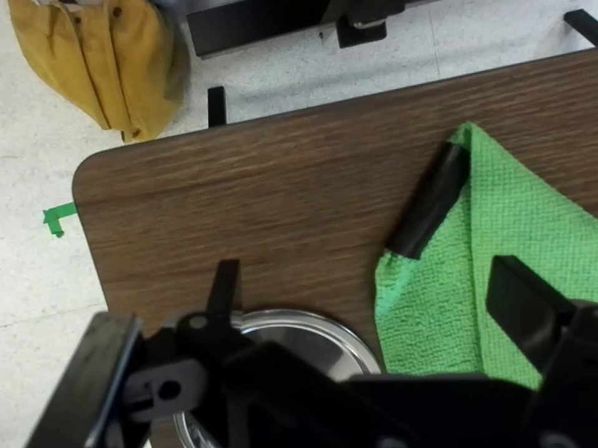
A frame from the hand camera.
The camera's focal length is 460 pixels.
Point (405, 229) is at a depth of 19.6 cm.
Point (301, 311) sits 21.1 cm from the camera.
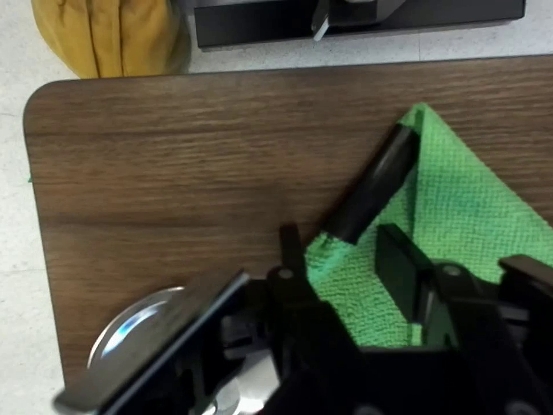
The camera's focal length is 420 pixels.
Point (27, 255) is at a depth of 94.6 cm.
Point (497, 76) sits 16.8 cm from the camera.
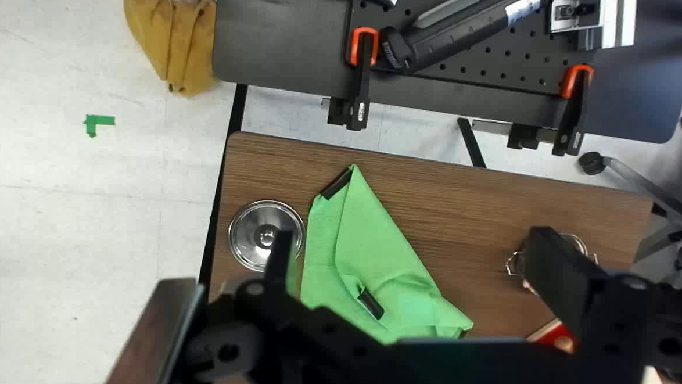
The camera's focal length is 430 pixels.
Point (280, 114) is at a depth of 119.6 cm.
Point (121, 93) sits 115.9 cm from the camera.
